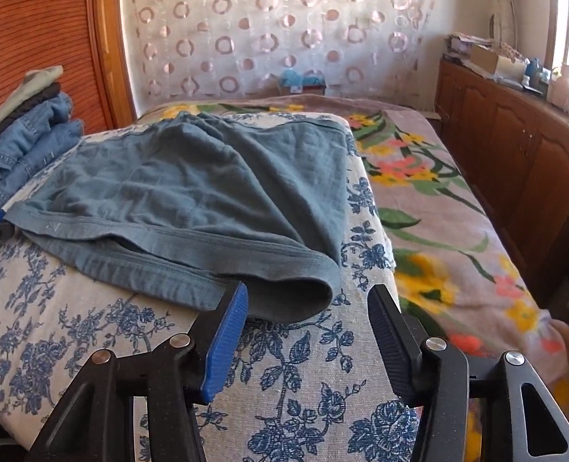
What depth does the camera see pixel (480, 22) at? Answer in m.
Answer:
Around 1.243 metres.
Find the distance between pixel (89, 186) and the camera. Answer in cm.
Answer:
Estimated at 26.4 centimetres.
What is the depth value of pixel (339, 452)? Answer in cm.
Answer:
Roughly 9.6 centimetres from the viewpoint.
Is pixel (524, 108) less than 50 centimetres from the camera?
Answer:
nope
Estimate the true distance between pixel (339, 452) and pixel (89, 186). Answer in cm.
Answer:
About 33.4 centimetres.
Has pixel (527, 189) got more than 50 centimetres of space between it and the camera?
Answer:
yep
